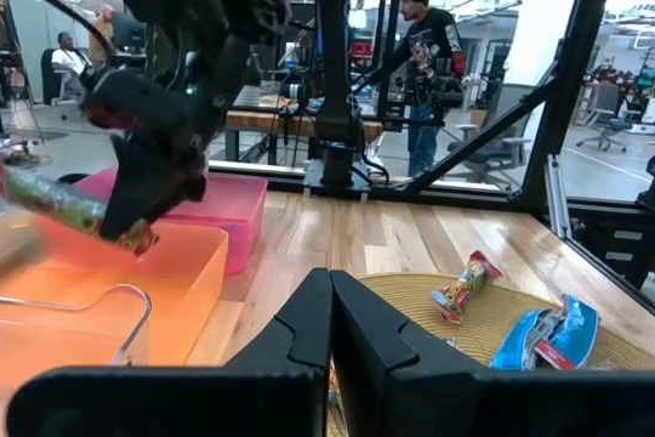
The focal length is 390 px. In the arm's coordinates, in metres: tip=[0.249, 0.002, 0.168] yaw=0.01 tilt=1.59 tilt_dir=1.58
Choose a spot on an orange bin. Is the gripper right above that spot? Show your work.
Orange bin: pixel (91, 291)
Going straight down, the gripper lands: below the image
Gap right in the image ≈ -0.220 m
Gap up in the image ≈ 0.268 m
Image right, in the arm's axes = (cos(yaw), sin(yaw)) = (cos(0.01), sin(0.01)) = (1.000, 0.010)
Image up, in the arm's axes = (-sin(yaw), cos(yaw)) = (-0.010, 1.000)
Move = gap right · image right + gap up · image up = -0.220 · (1.000, 0.010) + 0.268 · (-0.010, 1.000) = (-0.223, 0.266) m
Goal = tip + move = (0.249, 0.002) + (-0.223, 0.266) = (0.026, 0.268) m
Distance to move = √((-0.223)² + 0.266²) = 0.347 m
Lined up (within 0.02 m)? 0.347 ≥ 0.02, so no
